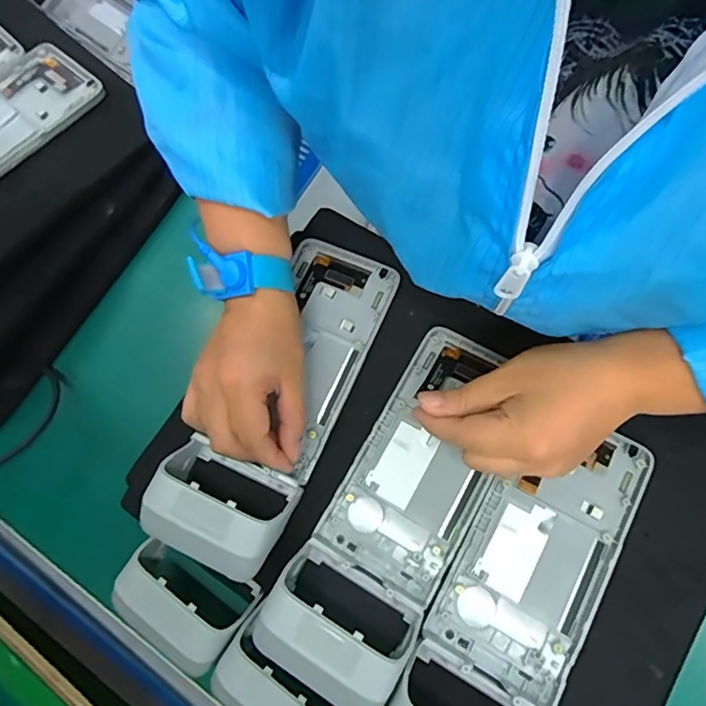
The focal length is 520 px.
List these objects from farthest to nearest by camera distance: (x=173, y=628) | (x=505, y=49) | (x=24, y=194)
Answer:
(x=24, y=194), (x=173, y=628), (x=505, y=49)

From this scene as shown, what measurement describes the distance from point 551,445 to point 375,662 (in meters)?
0.14

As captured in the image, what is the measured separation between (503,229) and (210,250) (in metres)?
0.20

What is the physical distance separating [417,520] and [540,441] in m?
0.11

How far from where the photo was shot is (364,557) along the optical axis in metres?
0.33

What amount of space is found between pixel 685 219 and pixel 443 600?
24.1 cm

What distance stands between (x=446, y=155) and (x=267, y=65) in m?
0.11

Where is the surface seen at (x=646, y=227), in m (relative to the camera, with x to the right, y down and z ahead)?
(0.106, -0.045, 0.189)

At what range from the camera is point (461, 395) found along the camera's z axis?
0.952 feet

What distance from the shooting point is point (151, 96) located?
0.30m

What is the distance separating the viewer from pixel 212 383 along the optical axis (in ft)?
1.00

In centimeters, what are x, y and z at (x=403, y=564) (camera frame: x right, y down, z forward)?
(3.1, 13.0, 32.3)

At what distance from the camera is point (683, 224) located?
18.5 cm

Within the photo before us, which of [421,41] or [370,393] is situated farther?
[370,393]

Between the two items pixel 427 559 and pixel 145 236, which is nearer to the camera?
pixel 427 559

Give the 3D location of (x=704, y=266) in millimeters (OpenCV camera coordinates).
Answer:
(132, -32, 196)

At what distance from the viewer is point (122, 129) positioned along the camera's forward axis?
0.42m

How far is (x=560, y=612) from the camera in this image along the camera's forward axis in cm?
30.6

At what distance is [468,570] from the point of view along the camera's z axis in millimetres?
315

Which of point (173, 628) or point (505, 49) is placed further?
point (173, 628)

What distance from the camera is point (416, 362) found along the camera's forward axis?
0.35 meters

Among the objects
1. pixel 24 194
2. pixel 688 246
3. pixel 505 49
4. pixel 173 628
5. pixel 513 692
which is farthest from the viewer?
pixel 24 194

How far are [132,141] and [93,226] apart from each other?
0.244 feet
